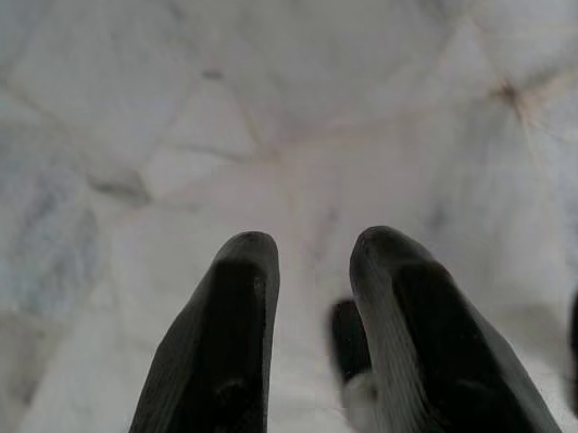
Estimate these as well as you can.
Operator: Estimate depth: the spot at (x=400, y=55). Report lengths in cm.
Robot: 69.1 centimeters.
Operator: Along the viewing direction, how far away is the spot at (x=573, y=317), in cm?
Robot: 62.5 centimeters.
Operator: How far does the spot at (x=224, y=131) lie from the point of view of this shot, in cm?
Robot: 71.8 centimeters.
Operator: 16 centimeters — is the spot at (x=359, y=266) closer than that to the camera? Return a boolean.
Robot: True
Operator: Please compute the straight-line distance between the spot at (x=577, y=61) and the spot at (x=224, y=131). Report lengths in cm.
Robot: 54.4 centimeters.
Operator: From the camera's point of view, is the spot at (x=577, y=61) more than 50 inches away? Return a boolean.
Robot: False
